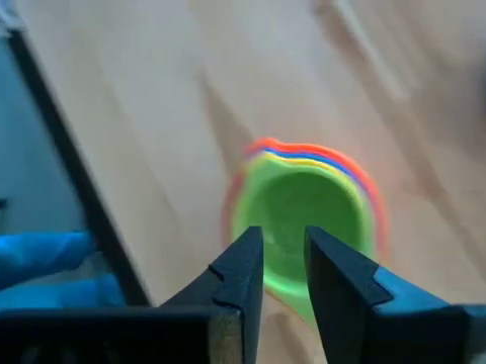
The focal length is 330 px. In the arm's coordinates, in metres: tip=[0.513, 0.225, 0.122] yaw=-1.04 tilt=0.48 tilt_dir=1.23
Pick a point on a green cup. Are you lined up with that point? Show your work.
Green cup: at (295, 222)
Spot straight below the gripper: (315, 219)
Error right in the image ≈ -0.011 m
Error up in the image ≈ -0.003 m
Image right, in the arm's axes = (cos(yaw), sin(yaw)) = (cos(-1.04), sin(-1.04)) = (0.506, -0.862)
Image up, in the arm's axes = (-sin(yaw), cos(yaw)) = (0.862, 0.506)
Move = error right × image right + error up × image up = -0.011 × (0.506, -0.862) + (-0.003) × (0.862, 0.506) = (-0.008, 0.008) m
New position = tip + move = (0.513, 0.225) + (-0.008, 0.008) = (0.505, 0.233) m
Distance to move = √((-0.008)² + 0.008²) = 0.011 m
Lined up (within 0.02 m)? 0.011 < 0.02, so yes
